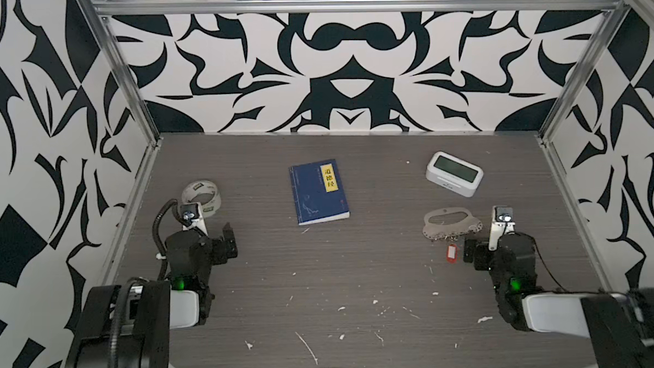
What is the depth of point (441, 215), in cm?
106.0
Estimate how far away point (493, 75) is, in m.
1.132
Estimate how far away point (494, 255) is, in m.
0.838
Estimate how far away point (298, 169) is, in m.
1.131
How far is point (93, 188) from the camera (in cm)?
99.1
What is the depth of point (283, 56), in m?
1.074
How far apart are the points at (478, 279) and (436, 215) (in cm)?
19.1
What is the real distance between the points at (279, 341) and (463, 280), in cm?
42.9
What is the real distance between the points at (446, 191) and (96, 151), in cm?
87.8
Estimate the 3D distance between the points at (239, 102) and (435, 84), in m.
0.552
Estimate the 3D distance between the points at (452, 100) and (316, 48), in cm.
41.9
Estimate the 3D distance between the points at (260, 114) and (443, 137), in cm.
54.6
